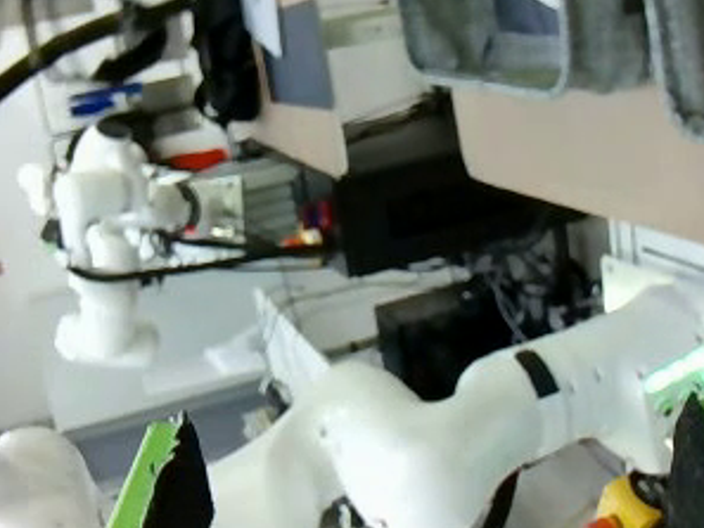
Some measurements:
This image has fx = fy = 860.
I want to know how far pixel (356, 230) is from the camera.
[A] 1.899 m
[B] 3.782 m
[A]

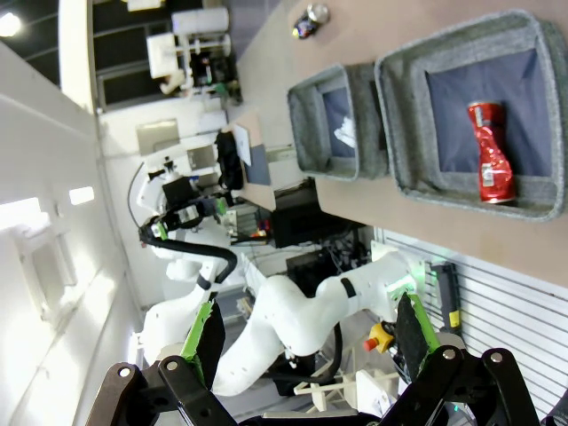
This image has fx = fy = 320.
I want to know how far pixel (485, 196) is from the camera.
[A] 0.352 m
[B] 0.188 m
[A]

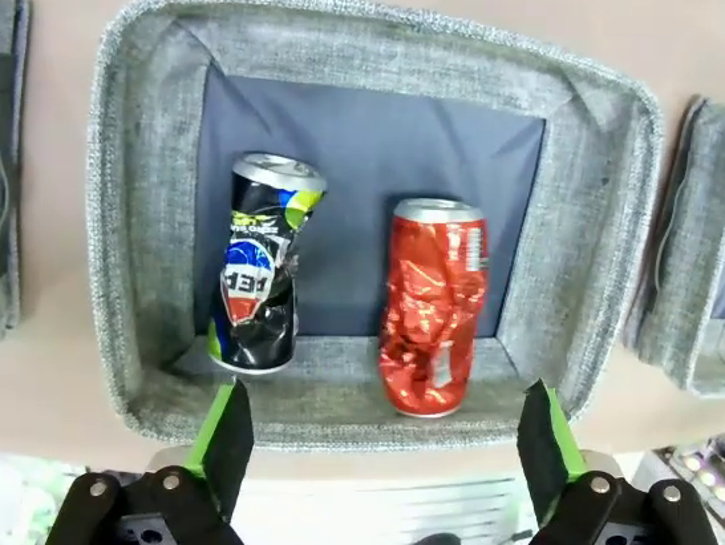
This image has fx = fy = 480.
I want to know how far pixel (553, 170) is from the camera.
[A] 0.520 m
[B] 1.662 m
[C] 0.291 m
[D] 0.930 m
[C]

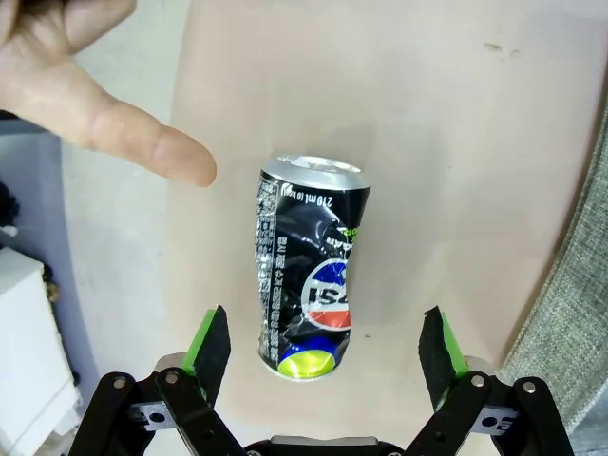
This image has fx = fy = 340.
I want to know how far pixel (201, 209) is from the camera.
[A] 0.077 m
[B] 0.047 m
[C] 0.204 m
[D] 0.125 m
[C]

